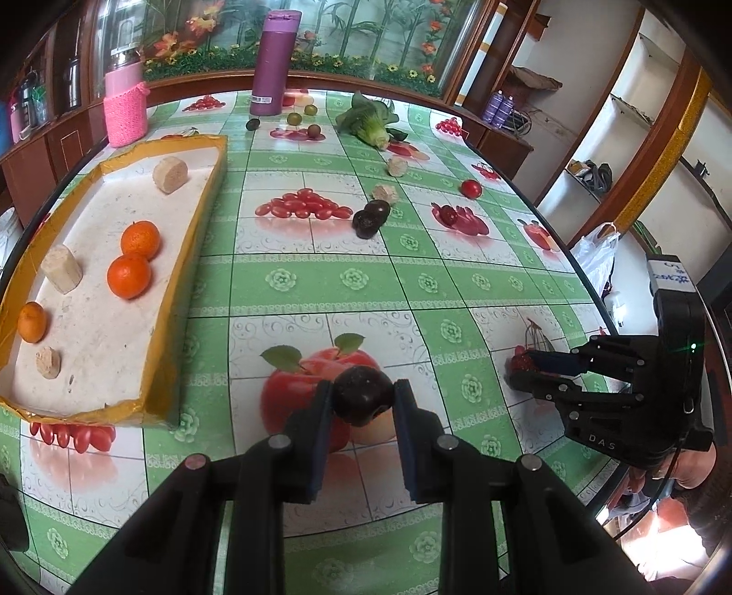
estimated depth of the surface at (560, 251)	38.5 cm
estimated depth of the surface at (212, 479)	6.3 cm
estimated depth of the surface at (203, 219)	17.8 cm
